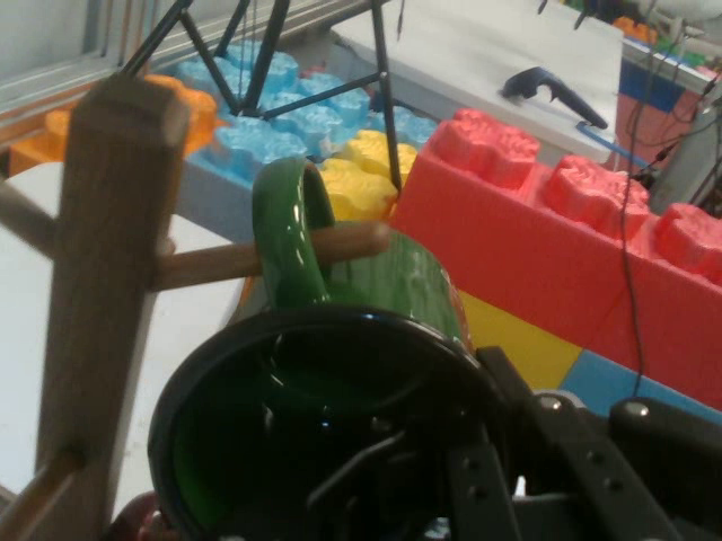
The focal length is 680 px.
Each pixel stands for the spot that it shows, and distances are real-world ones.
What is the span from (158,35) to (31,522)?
0.757 meters

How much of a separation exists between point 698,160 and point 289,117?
4.340ft

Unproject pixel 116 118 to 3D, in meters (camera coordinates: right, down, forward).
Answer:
(-0.052, -0.032, 0.147)

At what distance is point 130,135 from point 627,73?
284.7 centimetres

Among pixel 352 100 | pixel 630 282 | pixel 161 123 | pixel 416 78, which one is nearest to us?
pixel 161 123

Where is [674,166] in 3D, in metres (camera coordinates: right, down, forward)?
(0.873, -0.290, 1.930)

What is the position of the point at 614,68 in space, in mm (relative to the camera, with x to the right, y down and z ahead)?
(690, -553, 1887)

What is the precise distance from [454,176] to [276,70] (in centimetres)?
50.6

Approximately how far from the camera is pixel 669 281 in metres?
0.815

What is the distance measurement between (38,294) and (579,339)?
642 mm

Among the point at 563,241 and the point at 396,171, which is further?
the point at 396,171

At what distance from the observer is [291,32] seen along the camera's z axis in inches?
62.23

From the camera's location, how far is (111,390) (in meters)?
0.193

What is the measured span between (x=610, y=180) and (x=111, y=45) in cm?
71.5

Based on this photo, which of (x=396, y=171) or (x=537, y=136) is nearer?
(x=396, y=171)

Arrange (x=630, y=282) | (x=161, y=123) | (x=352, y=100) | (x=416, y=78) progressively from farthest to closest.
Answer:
1. (x=416, y=78)
2. (x=352, y=100)
3. (x=630, y=282)
4. (x=161, y=123)

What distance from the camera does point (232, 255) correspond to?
6.97 inches

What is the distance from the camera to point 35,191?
633mm

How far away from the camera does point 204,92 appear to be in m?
1.022

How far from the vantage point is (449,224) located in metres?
0.862

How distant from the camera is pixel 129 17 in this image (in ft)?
3.229

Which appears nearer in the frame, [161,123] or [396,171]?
[161,123]

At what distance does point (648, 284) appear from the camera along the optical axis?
823 mm
